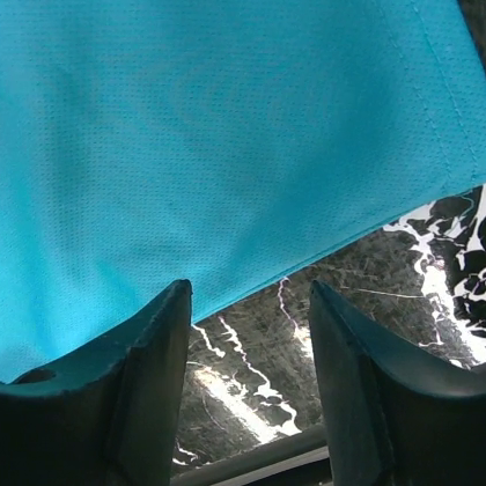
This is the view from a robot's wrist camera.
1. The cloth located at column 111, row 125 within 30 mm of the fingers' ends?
no
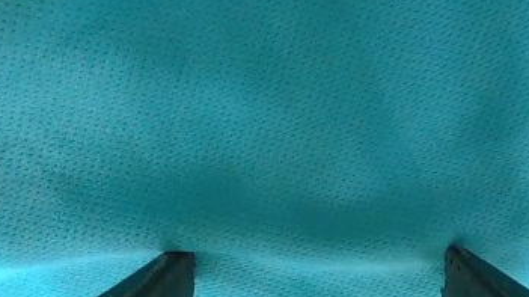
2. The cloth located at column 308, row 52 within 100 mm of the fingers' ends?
yes
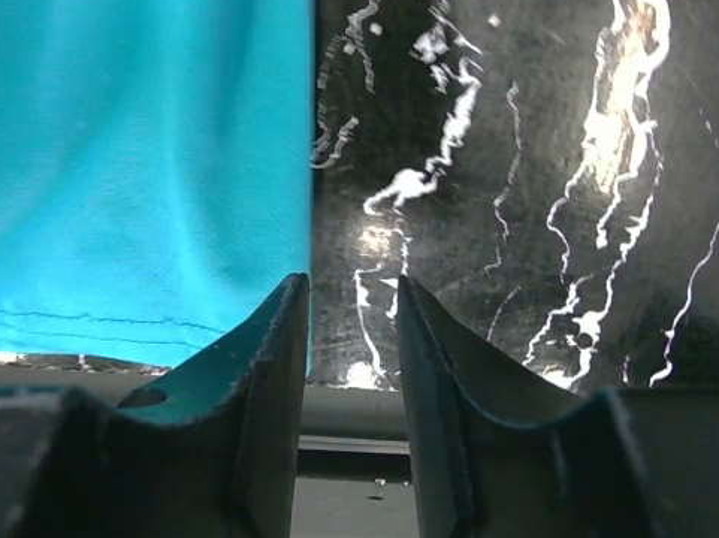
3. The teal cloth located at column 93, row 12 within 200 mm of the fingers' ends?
yes
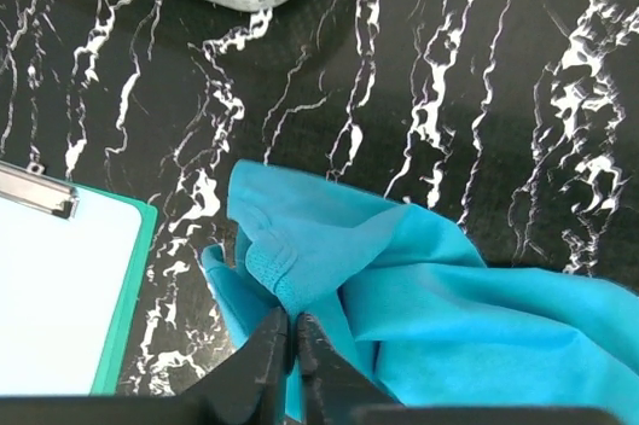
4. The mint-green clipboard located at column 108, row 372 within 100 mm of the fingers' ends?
no
